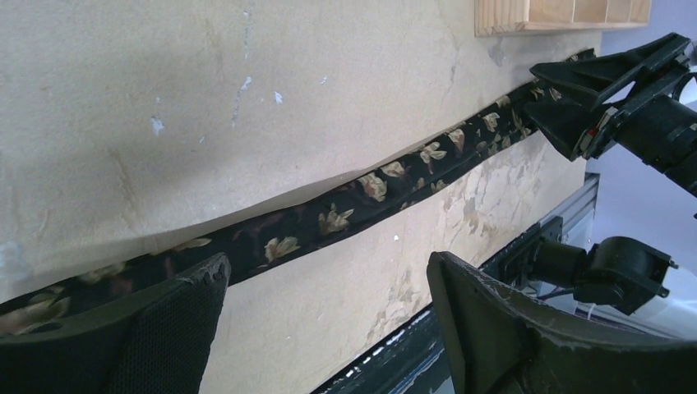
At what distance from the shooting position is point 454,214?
14.93 inches

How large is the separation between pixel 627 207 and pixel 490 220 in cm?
43.0

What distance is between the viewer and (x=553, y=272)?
0.492 meters

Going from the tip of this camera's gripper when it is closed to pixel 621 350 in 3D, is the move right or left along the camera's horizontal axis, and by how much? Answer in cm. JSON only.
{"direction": "right", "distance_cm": 4.7}

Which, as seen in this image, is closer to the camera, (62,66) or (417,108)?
(62,66)

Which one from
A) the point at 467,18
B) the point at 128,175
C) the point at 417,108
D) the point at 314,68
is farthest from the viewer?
the point at 467,18

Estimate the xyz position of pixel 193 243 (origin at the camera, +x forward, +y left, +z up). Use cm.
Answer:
(19.7, 9.0, -2.4)

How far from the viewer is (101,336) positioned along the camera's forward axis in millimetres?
73

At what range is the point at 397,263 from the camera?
33.0cm

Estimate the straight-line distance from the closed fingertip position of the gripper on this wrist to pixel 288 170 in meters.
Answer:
0.101

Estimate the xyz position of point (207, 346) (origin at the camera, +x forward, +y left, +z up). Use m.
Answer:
(0.127, 0.053, -0.053)

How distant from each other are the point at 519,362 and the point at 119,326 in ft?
0.302

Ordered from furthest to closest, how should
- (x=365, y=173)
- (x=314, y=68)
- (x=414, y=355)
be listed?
(x=414, y=355) > (x=365, y=173) > (x=314, y=68)

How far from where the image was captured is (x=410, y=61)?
288 mm

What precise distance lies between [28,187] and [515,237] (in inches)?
20.38

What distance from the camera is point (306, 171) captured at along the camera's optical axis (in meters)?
0.241

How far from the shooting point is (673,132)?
1.040ft

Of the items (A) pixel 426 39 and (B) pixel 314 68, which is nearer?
(B) pixel 314 68

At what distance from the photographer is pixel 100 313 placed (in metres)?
0.085

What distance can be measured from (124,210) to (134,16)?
92mm

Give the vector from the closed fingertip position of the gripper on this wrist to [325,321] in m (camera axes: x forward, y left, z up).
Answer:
(0.134, 0.015, -0.072)

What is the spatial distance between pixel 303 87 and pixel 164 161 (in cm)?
9.6

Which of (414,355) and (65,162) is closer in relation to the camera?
(65,162)

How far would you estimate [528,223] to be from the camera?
0.529 m

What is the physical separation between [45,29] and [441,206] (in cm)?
31.5

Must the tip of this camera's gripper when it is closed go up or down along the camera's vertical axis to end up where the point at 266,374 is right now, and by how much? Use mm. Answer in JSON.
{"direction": "down", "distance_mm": 100}

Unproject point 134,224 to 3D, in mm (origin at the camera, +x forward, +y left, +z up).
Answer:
(177, 111, -12)
